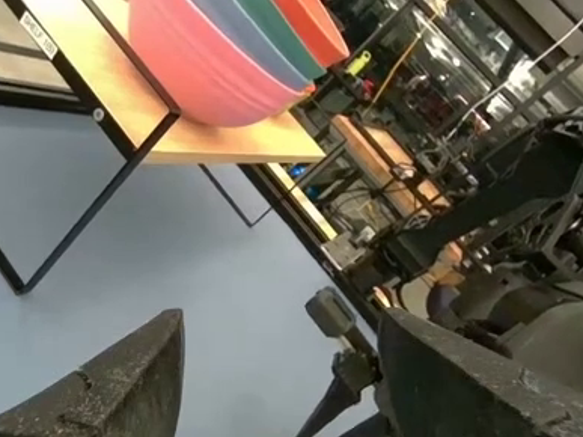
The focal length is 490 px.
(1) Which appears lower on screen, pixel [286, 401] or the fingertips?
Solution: Pixel [286, 401]
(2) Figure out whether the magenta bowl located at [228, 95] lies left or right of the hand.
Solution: Left
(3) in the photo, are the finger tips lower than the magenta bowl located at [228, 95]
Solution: Yes
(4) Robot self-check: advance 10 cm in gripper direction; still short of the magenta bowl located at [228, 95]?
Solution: Yes
